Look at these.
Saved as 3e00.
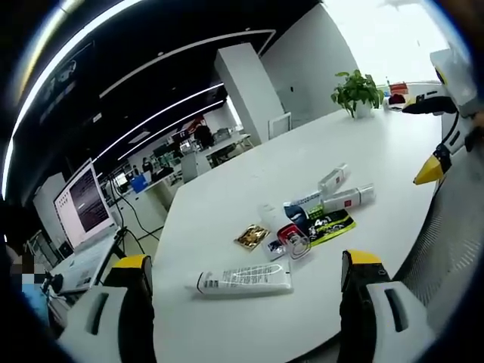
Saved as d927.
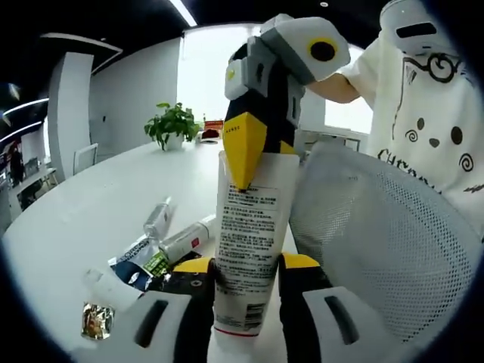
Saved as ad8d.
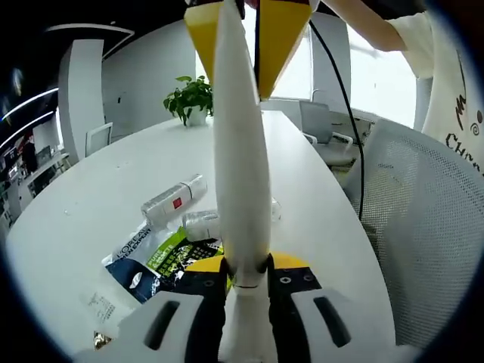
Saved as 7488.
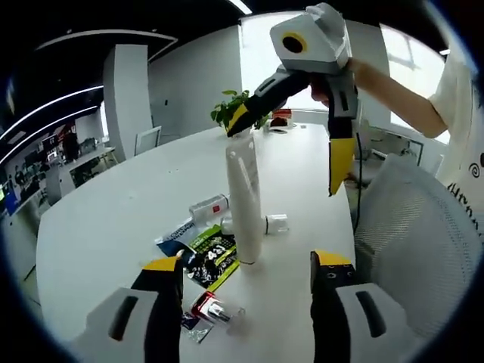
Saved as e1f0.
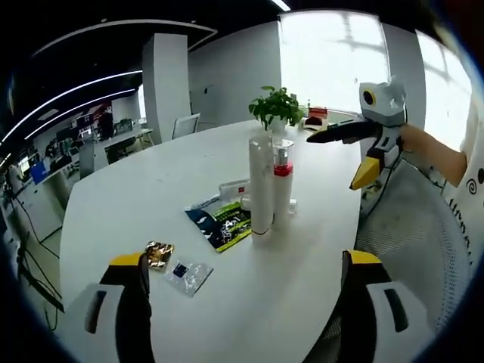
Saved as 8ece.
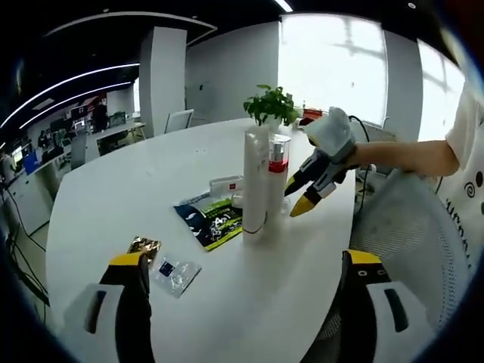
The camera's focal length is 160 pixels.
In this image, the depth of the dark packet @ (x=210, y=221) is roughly 296 mm.
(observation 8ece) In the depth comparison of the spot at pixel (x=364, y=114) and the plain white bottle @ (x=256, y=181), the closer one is the plain white bottle @ (x=256, y=181).
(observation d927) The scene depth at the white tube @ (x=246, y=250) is 97 mm.
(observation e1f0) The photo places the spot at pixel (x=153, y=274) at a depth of 204 mm.
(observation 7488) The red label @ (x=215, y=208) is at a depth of 335 mm.
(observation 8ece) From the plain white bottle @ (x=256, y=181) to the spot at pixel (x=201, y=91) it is 3521 mm.
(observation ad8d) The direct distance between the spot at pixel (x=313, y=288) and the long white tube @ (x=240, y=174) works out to 64 mm.
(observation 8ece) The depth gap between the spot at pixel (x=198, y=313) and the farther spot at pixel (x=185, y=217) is 159 mm.
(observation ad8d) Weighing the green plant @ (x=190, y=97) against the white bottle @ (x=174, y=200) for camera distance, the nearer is the white bottle.
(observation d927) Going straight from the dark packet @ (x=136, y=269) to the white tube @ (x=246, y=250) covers 198 mm.
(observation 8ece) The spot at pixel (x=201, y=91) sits 2968 mm from the camera.
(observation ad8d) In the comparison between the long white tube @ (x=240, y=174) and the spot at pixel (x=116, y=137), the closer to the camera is the long white tube @ (x=240, y=174).
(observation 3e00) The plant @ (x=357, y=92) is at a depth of 693 mm.
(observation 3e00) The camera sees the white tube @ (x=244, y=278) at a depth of 217 mm.
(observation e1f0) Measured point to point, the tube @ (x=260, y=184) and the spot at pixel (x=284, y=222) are 130 mm apart.
